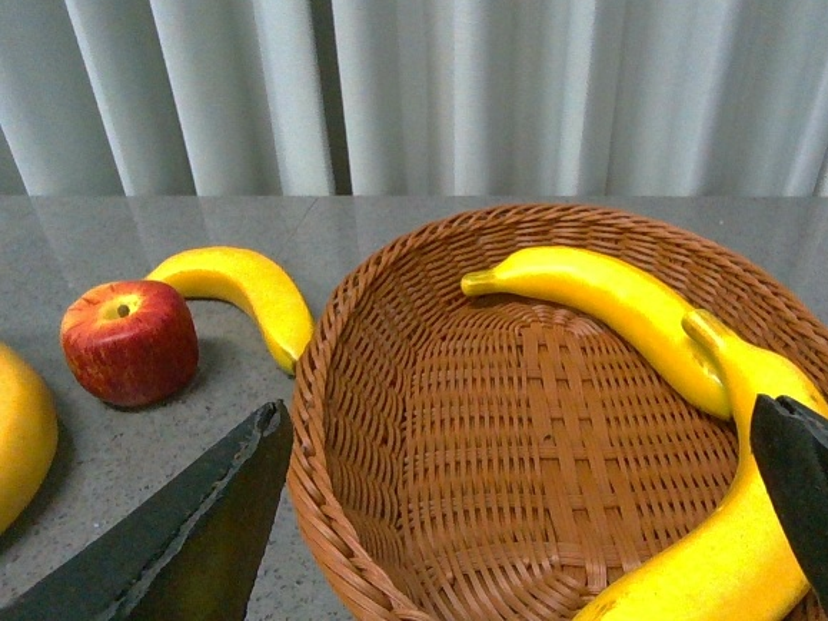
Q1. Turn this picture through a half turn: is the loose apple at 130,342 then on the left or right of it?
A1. right

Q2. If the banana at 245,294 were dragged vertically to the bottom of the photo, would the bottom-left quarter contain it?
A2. yes

